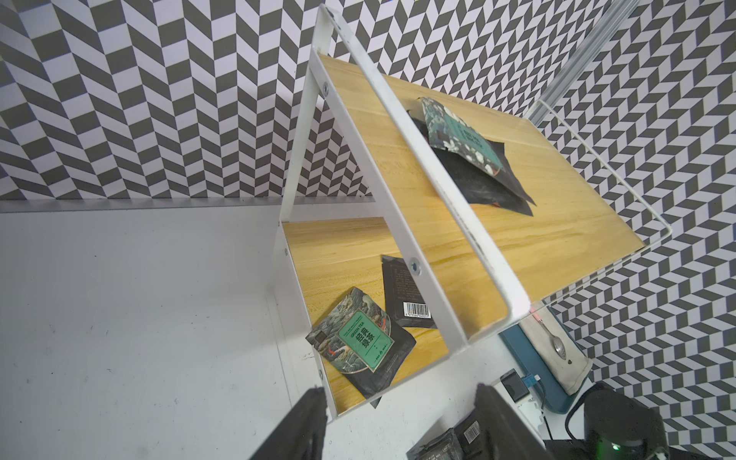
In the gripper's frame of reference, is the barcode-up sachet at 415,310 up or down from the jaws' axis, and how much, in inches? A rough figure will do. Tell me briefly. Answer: Shift 5 in down.
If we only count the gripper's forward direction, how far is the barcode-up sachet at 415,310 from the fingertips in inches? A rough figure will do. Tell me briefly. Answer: I'd say 7 in.
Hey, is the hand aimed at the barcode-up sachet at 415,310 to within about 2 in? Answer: No.
